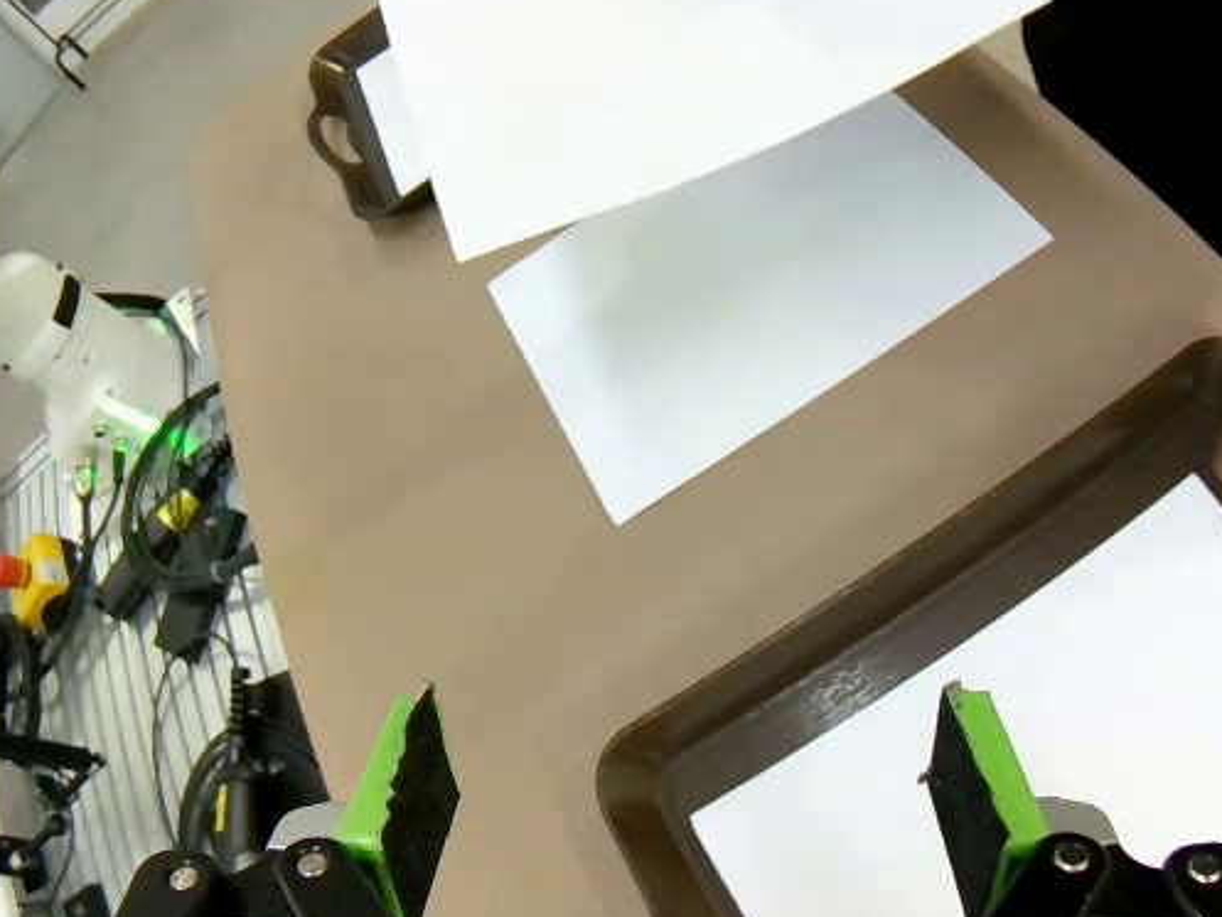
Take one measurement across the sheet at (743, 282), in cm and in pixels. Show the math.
Real size ≈ 29.4 cm
Edge pixels: (551, 404), (954, 149)
Apparent size = √((954 − 551)² + (404 − 149)²) = 477 px
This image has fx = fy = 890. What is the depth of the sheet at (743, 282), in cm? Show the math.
Depth = focal length × real size / apparent size = 890 × 29.4 / 477 = 54.9 cm
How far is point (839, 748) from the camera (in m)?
0.394
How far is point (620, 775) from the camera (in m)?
0.401
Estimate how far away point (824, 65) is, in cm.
37.1
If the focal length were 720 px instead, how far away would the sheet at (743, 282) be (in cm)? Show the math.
Depth = focal length × real size / apparent size = 720 × 29.4 / 477 = 44.4 cm
